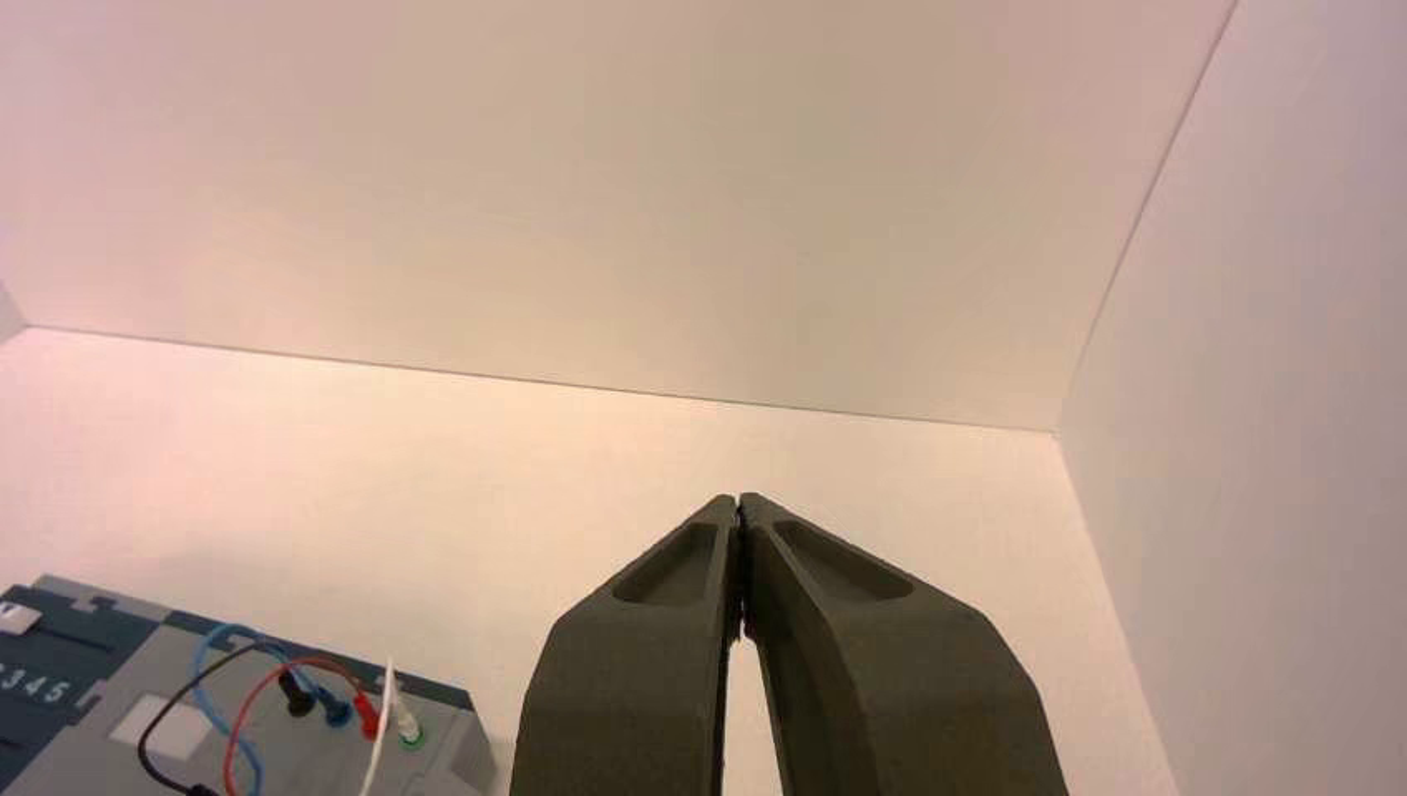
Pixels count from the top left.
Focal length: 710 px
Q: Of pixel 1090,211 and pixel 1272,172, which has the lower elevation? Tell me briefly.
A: The one that's lower is pixel 1090,211.
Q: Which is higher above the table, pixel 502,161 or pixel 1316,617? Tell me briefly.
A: The one that's higher is pixel 502,161.
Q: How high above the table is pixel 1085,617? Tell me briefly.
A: Measured up from the table, pixel 1085,617 is at 0.000 m.
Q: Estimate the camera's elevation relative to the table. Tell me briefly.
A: The lens's height over the table is 0.465 m.
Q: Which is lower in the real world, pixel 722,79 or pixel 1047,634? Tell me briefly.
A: Of pixel 722,79 and pixel 1047,634, pixel 1047,634 is lower.
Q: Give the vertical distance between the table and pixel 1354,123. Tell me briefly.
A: Measured up from the table, pixel 1354,123 is at 0.341 m.
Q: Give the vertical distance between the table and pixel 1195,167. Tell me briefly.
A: Relative to the table, the height of pixel 1195,167 is 0.273 m.
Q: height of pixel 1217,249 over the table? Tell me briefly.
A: Pixel 1217,249 is 0.245 m above the table.
